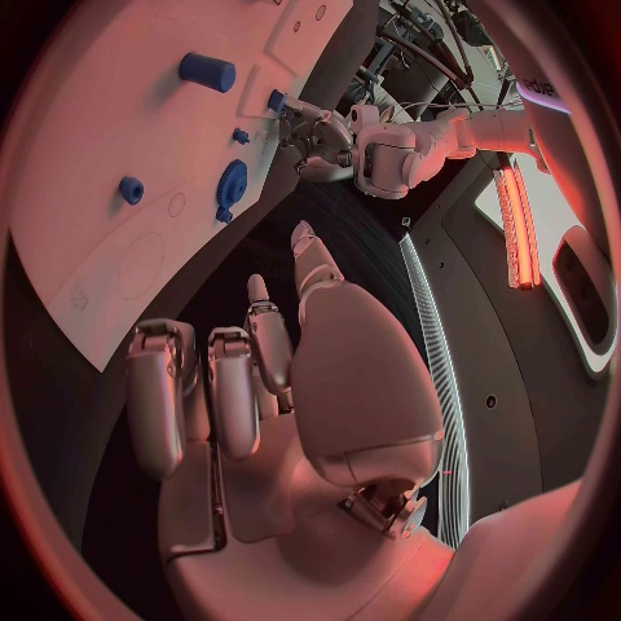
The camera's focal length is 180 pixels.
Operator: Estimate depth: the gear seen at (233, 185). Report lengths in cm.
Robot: 20.9 centimeters
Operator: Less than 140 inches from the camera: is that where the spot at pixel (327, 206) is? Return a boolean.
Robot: True
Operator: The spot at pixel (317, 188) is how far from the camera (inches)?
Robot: 66.7 inches
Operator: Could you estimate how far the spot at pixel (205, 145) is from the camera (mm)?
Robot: 129 millimeters
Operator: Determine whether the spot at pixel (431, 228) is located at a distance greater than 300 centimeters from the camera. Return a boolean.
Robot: False
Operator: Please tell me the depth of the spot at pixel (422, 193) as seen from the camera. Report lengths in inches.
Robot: 88.9 inches
